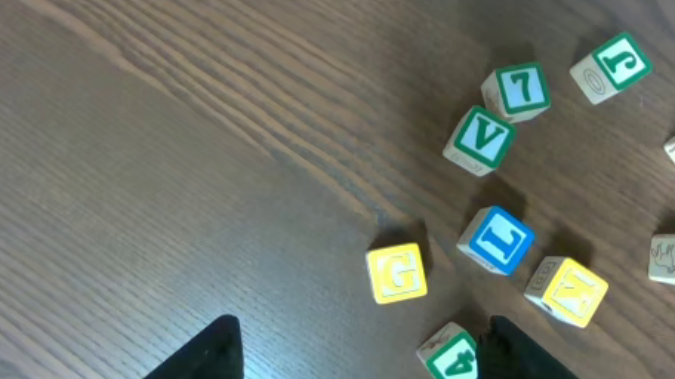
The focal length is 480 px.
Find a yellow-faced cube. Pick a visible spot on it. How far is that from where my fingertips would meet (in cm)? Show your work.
Where the fingertips would meet: pixel (352, 344), depth ~ 9.5 cm
Yellow-faced cube: pixel (394, 262), depth ~ 27.6 cm
Forward = object depth - fingertip depth = 27.6 - 9.5 = 18.1 cm
Right of the fingertips ~ 2.2 cm
Down from the fingertips ~ 1.7 cm
Straight-line distance = sqrt(forward**2 + right**2 + down**2) = sqrt(18.1**2 + 2.2**2 + 1.7**2) = 18.3 cm
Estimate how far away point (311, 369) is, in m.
0.295
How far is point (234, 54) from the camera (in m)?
0.322
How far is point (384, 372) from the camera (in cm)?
29.6
